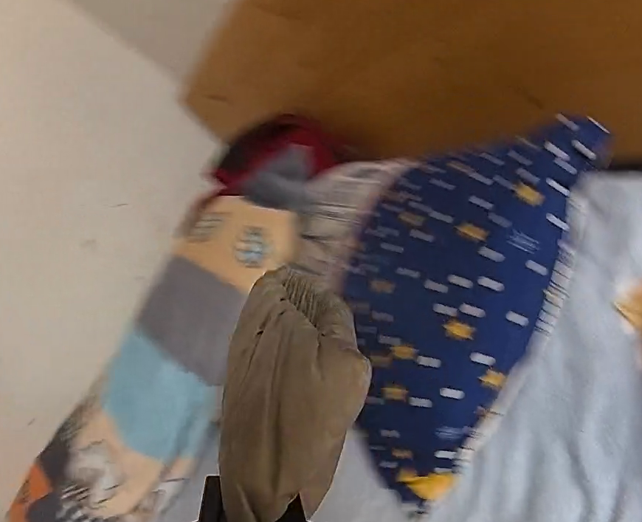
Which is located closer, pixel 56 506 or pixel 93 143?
pixel 56 506

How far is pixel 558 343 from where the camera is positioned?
33.2cm

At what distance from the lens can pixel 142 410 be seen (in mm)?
519

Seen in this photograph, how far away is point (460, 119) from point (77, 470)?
714 mm

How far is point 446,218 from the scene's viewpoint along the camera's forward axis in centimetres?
40.7

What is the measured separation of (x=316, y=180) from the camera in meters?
0.635

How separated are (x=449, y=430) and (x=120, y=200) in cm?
90.6

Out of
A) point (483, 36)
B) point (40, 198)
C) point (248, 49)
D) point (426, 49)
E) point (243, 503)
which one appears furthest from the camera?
point (40, 198)

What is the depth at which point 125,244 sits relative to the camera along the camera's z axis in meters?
0.990

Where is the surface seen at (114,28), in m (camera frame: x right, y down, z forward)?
(-0.450, -0.589, 0.908)

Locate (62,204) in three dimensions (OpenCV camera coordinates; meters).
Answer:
(-0.575, -0.157, 0.914)

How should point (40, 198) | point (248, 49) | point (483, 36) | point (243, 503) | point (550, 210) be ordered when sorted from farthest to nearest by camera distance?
1. point (40, 198)
2. point (248, 49)
3. point (483, 36)
4. point (550, 210)
5. point (243, 503)

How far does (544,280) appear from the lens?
1.067 ft

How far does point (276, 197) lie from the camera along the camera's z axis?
57.1 centimetres

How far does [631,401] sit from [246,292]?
1.365ft

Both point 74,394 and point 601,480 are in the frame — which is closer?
point 601,480

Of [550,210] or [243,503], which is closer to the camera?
[243,503]

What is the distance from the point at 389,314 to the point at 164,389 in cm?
29.6

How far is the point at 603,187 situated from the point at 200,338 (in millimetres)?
483

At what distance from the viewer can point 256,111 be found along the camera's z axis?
83.2cm

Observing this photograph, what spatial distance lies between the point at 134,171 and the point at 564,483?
40.15 inches

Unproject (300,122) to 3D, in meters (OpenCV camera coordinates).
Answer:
(-0.026, -0.227, 0.716)

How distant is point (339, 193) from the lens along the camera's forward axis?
24.37 inches
